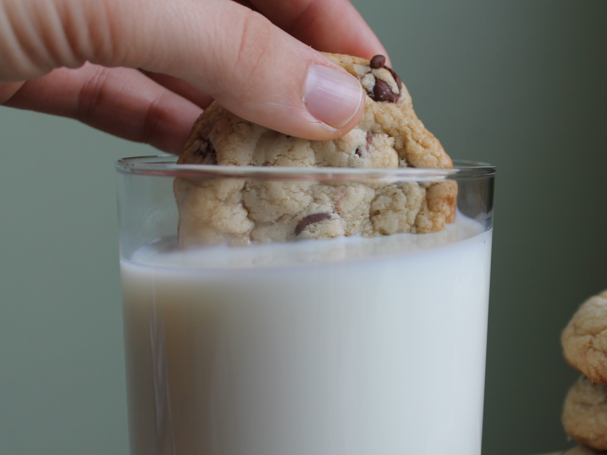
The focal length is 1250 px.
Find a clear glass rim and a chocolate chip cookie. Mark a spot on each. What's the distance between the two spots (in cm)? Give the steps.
Clear glass rim: at (297, 172), depth ≈ 25.4 cm
Chocolate chip cookie: at (316, 199), depth ≈ 25.8 cm
Difference in the image plane ≈ 0.6 cm
Depth difference = 25.8 - 25.4 = 0.4 cm
Distance = √(difference in the image plane² + depth difference²) = √(0.6² + 0.4²) = 0.7 cm
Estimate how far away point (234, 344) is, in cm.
26.4
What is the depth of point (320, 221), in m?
0.260
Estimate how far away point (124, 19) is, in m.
0.250
